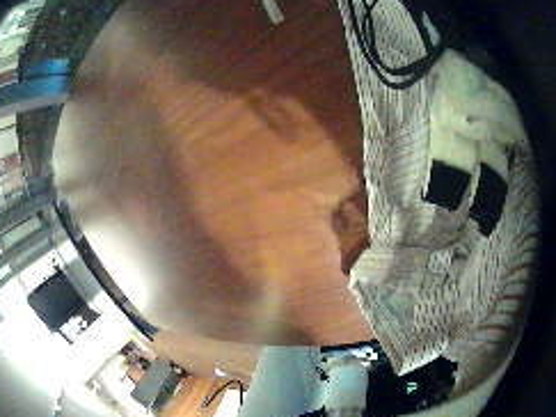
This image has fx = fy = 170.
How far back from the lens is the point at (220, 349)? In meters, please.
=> about 1.873 m
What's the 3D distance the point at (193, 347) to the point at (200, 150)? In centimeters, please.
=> about 337.0 cm
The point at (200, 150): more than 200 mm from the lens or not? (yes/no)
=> no
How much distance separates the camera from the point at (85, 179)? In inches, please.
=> about 7.5 in
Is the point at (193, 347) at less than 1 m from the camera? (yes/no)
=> no
